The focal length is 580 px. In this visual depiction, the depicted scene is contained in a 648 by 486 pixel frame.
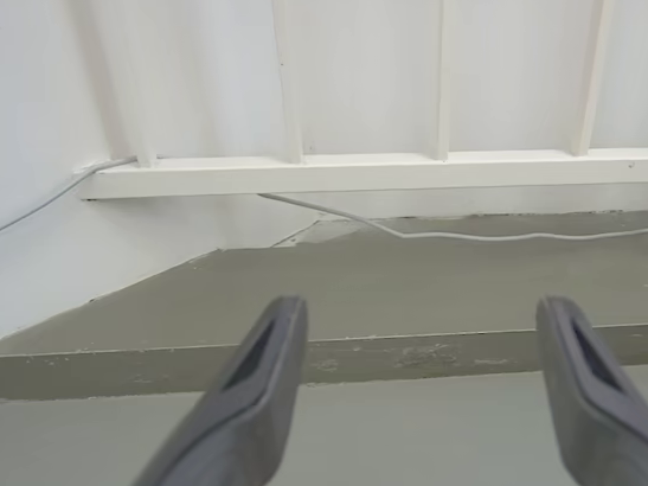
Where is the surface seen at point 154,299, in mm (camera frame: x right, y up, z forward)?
(-239, -81, 851)

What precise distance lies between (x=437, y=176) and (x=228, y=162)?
0.904 feet

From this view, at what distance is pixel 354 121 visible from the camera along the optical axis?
97.2 centimetres

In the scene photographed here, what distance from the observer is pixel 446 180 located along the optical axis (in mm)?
756

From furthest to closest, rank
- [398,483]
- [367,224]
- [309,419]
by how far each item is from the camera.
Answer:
[367,224]
[309,419]
[398,483]

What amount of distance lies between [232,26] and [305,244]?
1.122 feet

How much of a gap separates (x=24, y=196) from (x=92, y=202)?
8.4cm

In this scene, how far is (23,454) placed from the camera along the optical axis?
0.714 m

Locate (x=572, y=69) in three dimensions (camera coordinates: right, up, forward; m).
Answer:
(0.395, 0.279, 0.885)

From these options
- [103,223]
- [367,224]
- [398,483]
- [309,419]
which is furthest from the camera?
[367,224]

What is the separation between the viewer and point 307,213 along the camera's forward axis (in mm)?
981

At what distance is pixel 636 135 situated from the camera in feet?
3.059

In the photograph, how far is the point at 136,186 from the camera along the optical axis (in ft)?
2.570

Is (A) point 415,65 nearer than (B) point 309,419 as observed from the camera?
No

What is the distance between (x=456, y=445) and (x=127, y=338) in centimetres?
44.3

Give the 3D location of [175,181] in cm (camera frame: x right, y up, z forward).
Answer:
(-18.9, 7.9, 78.0)

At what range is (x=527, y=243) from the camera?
90.7 cm

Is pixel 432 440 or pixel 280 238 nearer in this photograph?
pixel 432 440

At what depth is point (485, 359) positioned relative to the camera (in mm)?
740

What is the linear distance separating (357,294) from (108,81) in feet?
1.374

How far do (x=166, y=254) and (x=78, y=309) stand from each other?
14.7 cm

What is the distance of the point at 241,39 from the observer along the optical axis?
2.860 feet

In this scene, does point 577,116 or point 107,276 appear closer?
point 577,116
